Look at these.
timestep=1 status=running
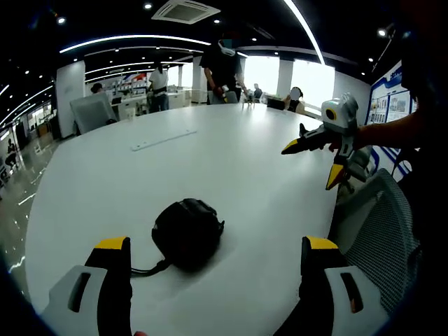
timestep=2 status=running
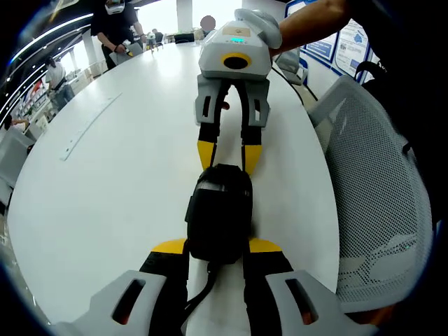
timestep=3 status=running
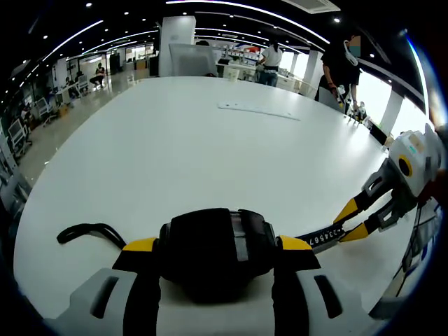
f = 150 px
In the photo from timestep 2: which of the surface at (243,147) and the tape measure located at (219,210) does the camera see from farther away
the surface at (243,147)
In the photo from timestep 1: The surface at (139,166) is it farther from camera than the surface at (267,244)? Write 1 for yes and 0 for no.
1
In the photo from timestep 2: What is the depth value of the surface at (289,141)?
It's 25.7 centimeters away.
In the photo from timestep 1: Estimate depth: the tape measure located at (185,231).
It's 13.9 centimeters away.
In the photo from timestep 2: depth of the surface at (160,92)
35.7 centimeters from the camera.
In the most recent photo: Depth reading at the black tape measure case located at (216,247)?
Somewhere near 6.7 centimeters.
